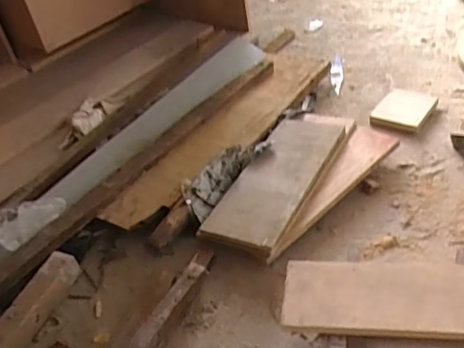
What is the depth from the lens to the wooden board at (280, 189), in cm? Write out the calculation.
Edges: (325, 122), (229, 245)
True size across the line of sight ≈ 30.0 cm
Size in pixels = √((325 - 229)² + (245 - 122)²) = 156 px
Focal length ≈ 500 px
Depth = focal length × true size / size in pixels = 500 × 30.0 / 156 = 96.2 cm
